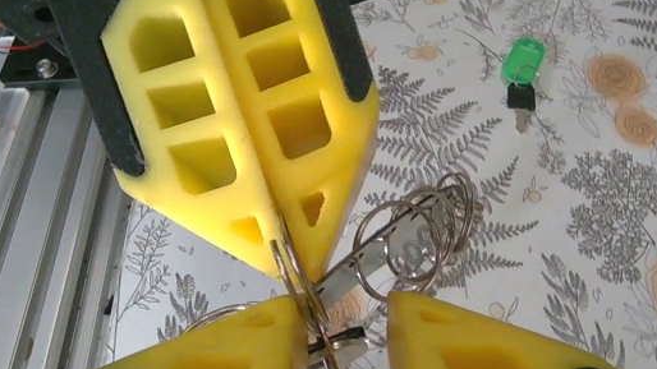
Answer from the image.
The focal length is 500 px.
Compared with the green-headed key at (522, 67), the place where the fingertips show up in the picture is lower.
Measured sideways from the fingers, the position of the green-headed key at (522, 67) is 12.3 cm right.
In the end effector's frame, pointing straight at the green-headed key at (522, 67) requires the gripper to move down.
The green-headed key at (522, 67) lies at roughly 33.8 cm from the camera.
